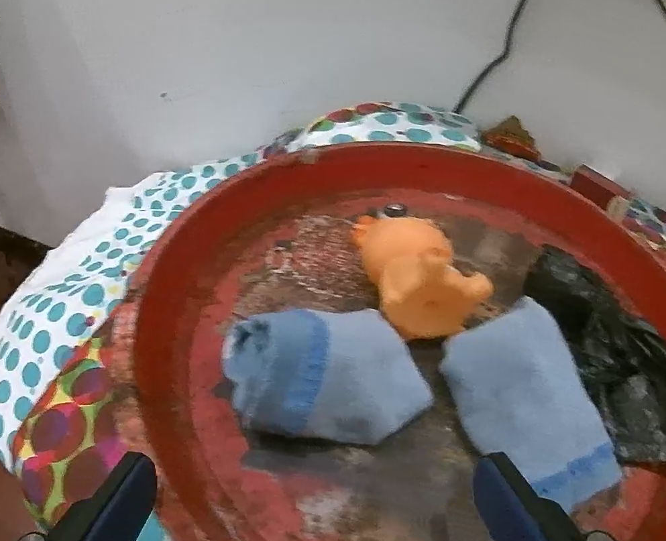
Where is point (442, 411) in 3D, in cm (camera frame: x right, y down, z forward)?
(5.0, 6.2, 17.5)

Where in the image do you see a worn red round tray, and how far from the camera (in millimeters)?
(197,262), 232 millimeters

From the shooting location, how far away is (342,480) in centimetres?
14.9

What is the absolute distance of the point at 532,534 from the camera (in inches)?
2.56

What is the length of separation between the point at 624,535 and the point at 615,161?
1.285 feet

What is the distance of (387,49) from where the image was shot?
42.4cm

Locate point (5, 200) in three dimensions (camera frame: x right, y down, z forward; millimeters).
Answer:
(-1116, -303, 1094)

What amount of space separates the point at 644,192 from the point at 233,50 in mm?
536

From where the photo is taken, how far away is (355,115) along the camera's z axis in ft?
1.307

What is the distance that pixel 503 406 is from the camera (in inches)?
5.72

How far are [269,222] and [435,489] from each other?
199 millimetres

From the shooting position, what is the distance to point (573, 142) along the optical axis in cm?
38.8

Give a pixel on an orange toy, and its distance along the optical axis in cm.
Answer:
[418,282], 17.6 cm

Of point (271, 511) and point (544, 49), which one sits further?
point (544, 49)

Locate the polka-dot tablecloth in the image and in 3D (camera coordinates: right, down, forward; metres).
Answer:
(63, 316), at (-0.264, 0.035, 0.343)

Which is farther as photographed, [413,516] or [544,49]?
[544,49]

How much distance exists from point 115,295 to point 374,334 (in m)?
0.302

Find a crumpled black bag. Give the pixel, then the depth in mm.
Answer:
(613, 356), 165 mm

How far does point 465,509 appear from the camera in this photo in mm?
139

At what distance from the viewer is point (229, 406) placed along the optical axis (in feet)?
0.568

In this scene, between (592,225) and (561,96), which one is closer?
(592,225)
